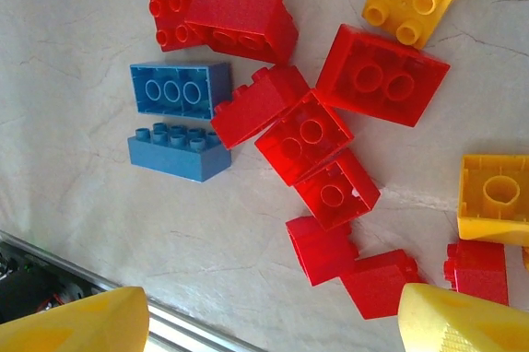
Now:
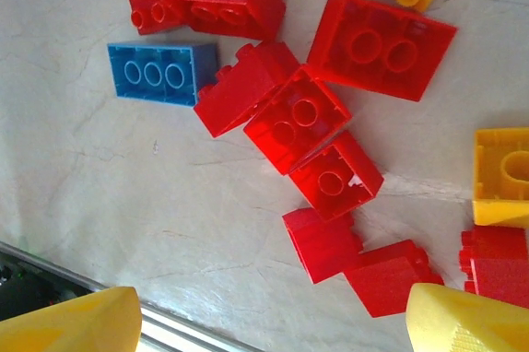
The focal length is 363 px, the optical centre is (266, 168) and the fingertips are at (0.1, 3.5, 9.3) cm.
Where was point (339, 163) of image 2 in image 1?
[341, 177]
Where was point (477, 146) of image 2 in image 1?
[464, 170]
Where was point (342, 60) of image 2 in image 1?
[347, 88]
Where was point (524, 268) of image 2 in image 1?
[502, 279]
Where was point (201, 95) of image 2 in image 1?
[217, 110]
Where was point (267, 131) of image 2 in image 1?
[276, 145]
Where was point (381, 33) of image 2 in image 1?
[382, 67]
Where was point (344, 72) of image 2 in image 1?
[348, 98]
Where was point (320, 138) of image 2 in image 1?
[324, 155]
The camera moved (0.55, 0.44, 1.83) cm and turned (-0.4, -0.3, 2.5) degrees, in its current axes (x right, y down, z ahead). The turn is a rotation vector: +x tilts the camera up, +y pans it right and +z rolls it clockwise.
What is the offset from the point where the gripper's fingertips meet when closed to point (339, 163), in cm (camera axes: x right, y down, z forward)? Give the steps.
Same point in image 1: (341, 177)
Lens distortion: small
Corrected for the turn = (341, 177) rotated by (0.4, 0.3, -2.5) degrees = (343, 171)
Parallax in y = 171 - 163 = 8 px, too small to triangulate
Estimated depth: about 16.8 cm
Right of the camera = (x - centre x) * depth / focal length = (339 - 266) * 16.8 / 363 = 3.4 cm
Down from the camera = (y - centre y) * depth / focal length = (163 - 168) * 16.8 / 363 = -0.2 cm
Offset = (right, down, depth) - fingertips = (3.4, -0.2, 16.8) - (0.1, 3.5, 9.3) = (3.3, -3.7, 7.5) cm
Would closing now pinch that exact spot? no
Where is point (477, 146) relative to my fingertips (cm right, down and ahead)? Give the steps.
Same point in image 1: (464, 170)
Lens distortion: small
Corrected for the turn = (464, 170) rotated by (0.4, 0.3, -2.5) degrees = (466, 159)
Parallax in y = 159 - 146 = 13 px
Pixels from centre = 159 - 168 = -9 px
Depth = (focal length * move down - pixels from centre * move ahead) / parallax = (363 * 0.44 - (-9) * 1.83) / 13 = (159.72 - (-16.47)) / 13 = 176.19 / 13 = 13.6 cm
Right of the camera = (x - centre x) * depth / focal length = (477 - 266) * 13.6 / 363 = 7.9 cm
Down from the camera = (y - centre y) * depth / focal length = (146 - 168) * 13.6 / 363 = -0.8 cm
Offset = (right, down, depth) - fingertips = (7.9, -0.8, 13.6) - (0.1, 3.5, 9.3) = (7.8, -4.3, 4.3) cm
Would closing now pinch that exact spot? no
